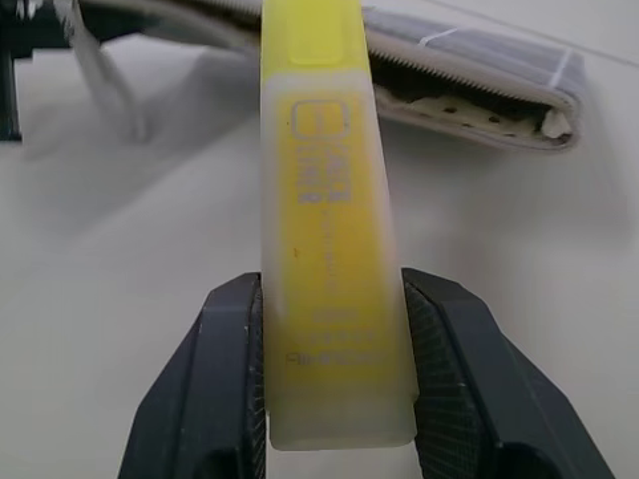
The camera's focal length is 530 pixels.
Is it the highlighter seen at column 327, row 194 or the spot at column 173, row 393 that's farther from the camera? The highlighter seen at column 327, row 194.
